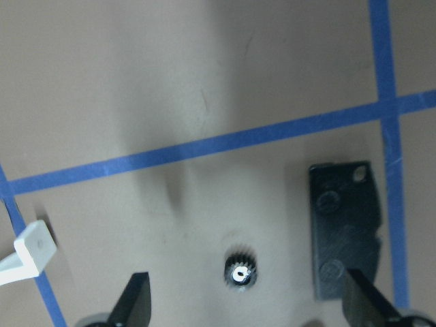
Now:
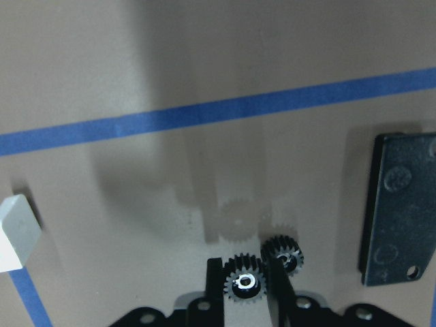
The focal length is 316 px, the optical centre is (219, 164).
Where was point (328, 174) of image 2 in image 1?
[272, 199]
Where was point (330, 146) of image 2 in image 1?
[271, 176]
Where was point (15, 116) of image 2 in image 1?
[36, 163]
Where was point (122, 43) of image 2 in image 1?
[105, 109]
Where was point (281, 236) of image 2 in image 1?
[240, 254]
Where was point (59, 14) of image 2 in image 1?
[63, 94]
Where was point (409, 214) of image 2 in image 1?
[347, 233]
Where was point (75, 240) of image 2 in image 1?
[80, 255]
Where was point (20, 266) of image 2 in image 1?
[38, 274]
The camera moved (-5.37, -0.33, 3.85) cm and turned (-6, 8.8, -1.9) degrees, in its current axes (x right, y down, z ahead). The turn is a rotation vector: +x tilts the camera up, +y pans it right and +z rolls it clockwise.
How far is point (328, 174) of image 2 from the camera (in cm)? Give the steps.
Same point in image 1: (272, 199)
Lens distortion: small
With the camera's turn undone = (272, 199) rotated by (6, -8.8, 1.9) degrees = (222, 166)
Shift in x = 222 − 328 = -106 px
Pixels from centre = 222 − 219 = 3 px
Depth = (focal length × move right − pixels from centre × move ahead) ÷ shift = (316 × (-5.37) − 3 × 3.85) ÷ (-106) = (-1696.92 − 11.55) ÷ (-106) = -1708.47 ÷ (-106) = 16.1 cm
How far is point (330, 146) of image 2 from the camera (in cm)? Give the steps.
Same point in image 1: (271, 176)
Lens distortion: small
With the camera's turn undone = (271, 176) rotated by (6, -8.8, 1.9) degrees = (222, 144)
Shift in x = 222 − 330 = -108 px
Pixels from centre = 222 − 219 = 3 px
Depth = (focal length × move right − pixels from centre × move ahead) ÷ shift = (316 × (-5.37) − 3 × 3.85) ÷ (-108) = (-1696.92 − 11.55) ÷ (-108) = -1708.47 ÷ (-108) = 15.8 cm
